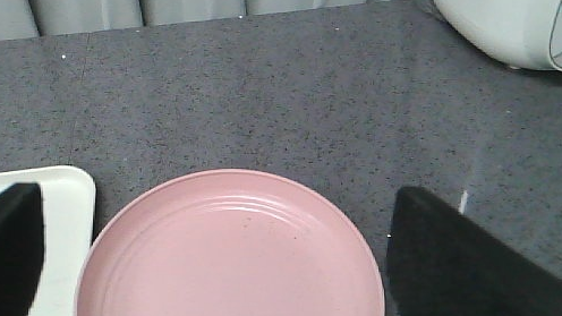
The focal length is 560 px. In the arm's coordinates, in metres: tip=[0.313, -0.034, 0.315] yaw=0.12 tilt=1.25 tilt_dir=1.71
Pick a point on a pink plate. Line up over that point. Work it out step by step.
Pink plate: pixel (228, 272)
Spot straight below the gripper: below the picture
Offset right in the picture ≈ -0.003 m
Offset up in the picture ≈ 0.150 m
Picture right, in the arm's axes = (cos(yaw), sin(yaw)) = (cos(0.12), sin(0.12)) = (0.993, 0.120)
Picture up, in the arm's axes = (-sin(yaw), cos(yaw)) = (-0.120, 0.993)
Move = offset right × picture right + offset up × picture up = -0.003 × (0.993, 0.120) + 0.150 × (-0.120, 0.993) = (-0.021, 0.149) m
Goal = tip + move = (0.313, -0.034) + (-0.021, 0.149) = (0.292, 0.115) m
Length of the move = √((-0.021)² + 0.149²) = 0.150 m
Lined up to begin with (within 0.02 m)? 0.150 ≥ 0.02, so no
